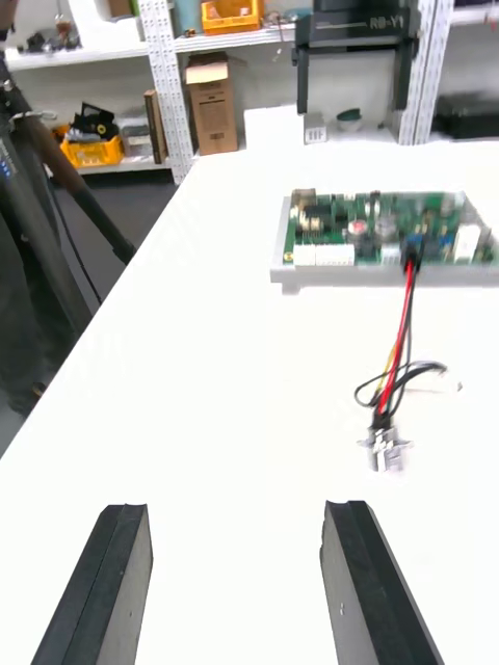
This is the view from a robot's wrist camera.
Of the board at pixel (364,224) and the surface at (51,79), the more remote from the camera is the surface at (51,79).
Of the socket at pixel (384,450) and the surface at (19,206), the lower depth value goes to the socket at pixel (384,450).
Looking through the camera, the surface at (273,194) is about eighty-seven centimetres away.
Of the plug at pixel (413,249) and the surface at (84,17), the shallower in depth is the plug at pixel (413,249).
As the crow flies, the socket at pixel (384,450) to the board at pixel (364,224) is twenty-two centimetres.
The picture puts the surface at (478,559) at a depth of thirty-one centimetres.
